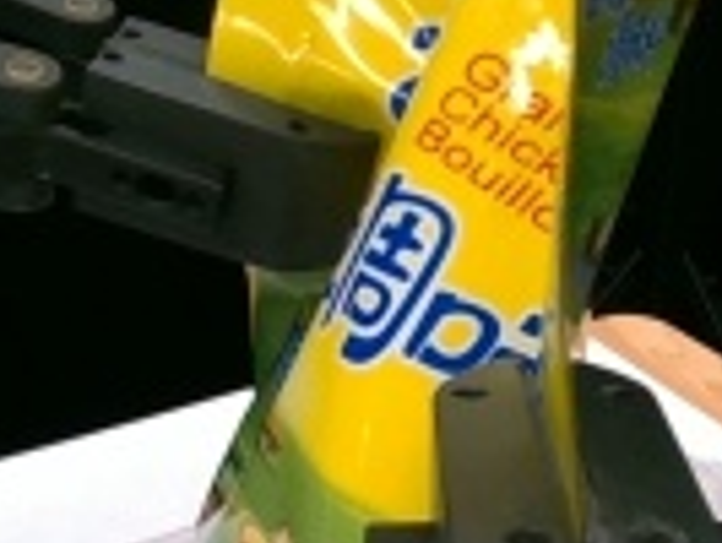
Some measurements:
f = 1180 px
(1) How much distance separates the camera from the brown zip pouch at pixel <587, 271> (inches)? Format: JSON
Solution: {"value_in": null}
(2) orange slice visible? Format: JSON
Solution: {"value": false}
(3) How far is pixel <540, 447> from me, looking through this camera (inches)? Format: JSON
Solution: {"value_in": 3.5}
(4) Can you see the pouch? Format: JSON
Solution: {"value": true}
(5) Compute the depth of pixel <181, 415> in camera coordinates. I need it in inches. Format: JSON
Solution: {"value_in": 19.0}
